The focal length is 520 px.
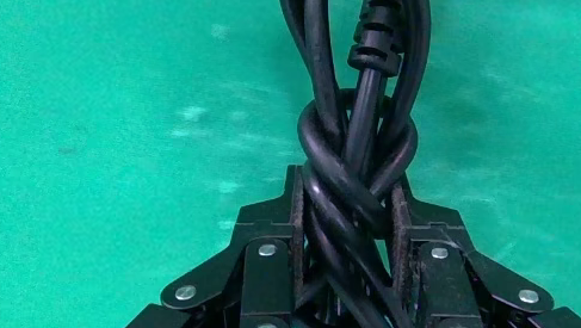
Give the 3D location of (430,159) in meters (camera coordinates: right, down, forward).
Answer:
(0.053, -0.002, 0.195)

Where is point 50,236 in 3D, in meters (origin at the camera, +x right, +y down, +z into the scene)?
(-0.096, 0.029, 0.212)

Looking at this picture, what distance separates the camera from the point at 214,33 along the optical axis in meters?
0.192

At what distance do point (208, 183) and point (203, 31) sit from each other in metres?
0.056

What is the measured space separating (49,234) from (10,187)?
0.077ft

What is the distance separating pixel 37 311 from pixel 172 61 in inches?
4.69

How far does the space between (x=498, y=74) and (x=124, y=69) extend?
0.452 feet

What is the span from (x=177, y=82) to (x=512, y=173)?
0.131 meters

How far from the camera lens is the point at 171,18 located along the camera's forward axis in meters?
0.192

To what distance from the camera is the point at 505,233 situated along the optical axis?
198mm

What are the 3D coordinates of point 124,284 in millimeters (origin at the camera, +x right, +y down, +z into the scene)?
(-67, 49, 213)

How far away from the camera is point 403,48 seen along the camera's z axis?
143 mm

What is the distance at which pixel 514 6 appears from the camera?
183 mm

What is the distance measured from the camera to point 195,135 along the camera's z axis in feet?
0.654

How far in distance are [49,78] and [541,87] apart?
183 millimetres

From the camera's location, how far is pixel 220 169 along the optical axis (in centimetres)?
20.1

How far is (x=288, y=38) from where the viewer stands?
19.0cm

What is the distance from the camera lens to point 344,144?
14.6cm
